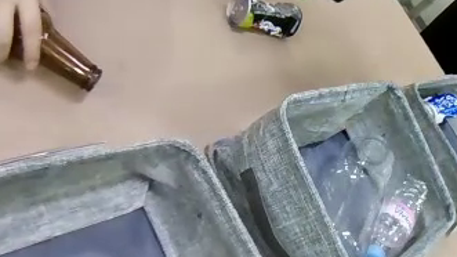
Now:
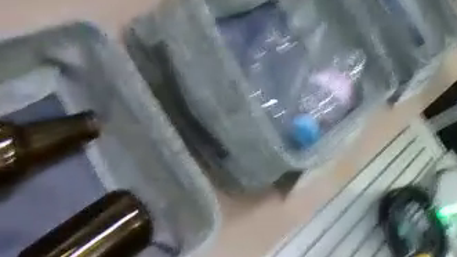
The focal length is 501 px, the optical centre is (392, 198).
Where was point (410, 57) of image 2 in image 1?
out of view
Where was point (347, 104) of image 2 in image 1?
[410, 234]
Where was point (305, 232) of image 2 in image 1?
out of view
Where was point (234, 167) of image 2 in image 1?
out of view
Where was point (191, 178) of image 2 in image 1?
out of view
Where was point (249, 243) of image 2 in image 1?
out of view
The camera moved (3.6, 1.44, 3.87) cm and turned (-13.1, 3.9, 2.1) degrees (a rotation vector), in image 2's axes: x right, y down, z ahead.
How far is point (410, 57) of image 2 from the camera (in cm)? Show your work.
Same point in image 1: out of view, so can't triangulate
Estimated depth: about 74.3 cm
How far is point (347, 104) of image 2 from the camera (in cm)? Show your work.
Same point in image 1: (410, 234)
Lens distortion: small
With the camera's turn undone = (410, 234) rotated by (13.1, -3.9, -2.1) degrees = (375, 119)
Disparity in x = 375 - 347 = 28 px
Pixels from centre = 375 - 392 = -17 px
Depth = (focal length * move right - pixels from centre * move ahead) / disparity = (501 * 3.6 - (-17) * 3.87) / 28 = (1803.6 - (-65.79)) / 28 = 1869.39 / 28 = 66.8 cm
